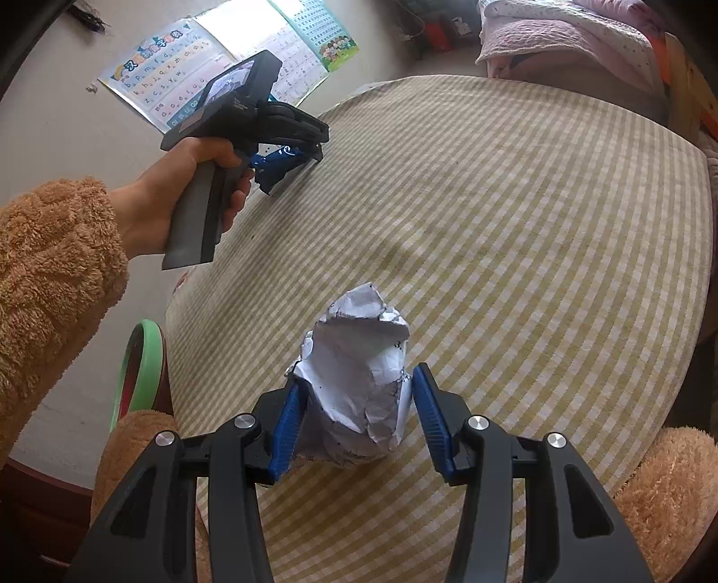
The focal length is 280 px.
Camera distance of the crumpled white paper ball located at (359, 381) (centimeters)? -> 9.4 centimeters.
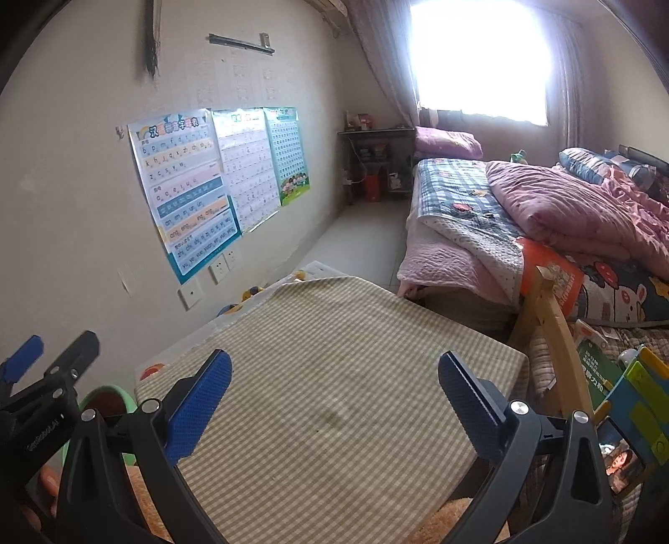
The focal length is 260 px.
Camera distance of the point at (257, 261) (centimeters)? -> 122.0 centimeters.
